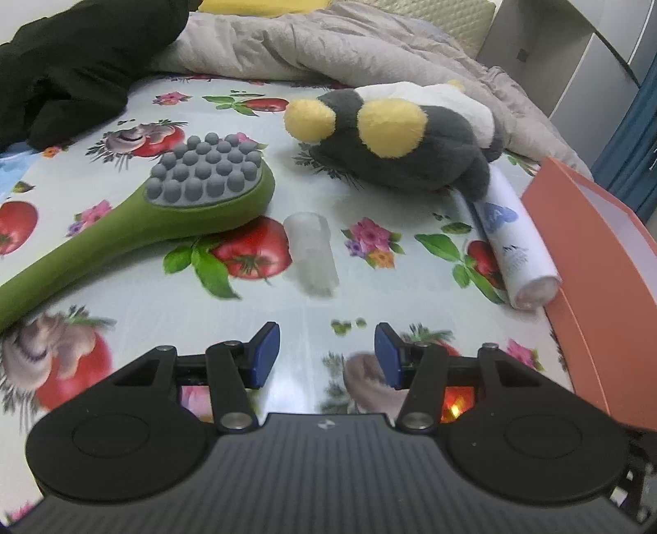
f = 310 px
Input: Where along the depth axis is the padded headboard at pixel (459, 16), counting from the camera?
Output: 1.269 m
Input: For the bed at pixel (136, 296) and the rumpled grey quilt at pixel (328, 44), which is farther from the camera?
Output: the rumpled grey quilt
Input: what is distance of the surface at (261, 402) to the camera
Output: 0.163 m
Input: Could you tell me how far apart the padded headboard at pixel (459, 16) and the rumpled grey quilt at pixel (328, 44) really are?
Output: 1.560 m
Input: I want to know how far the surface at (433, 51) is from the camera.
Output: 0.727 m
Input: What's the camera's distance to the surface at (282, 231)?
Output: 0.257 m
